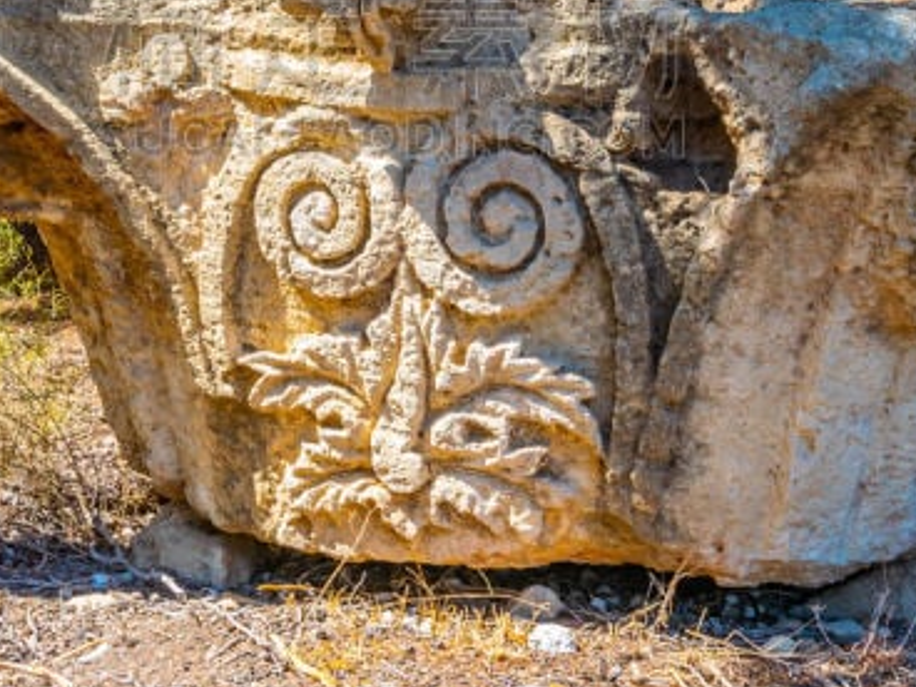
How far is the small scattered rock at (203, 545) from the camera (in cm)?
328.7
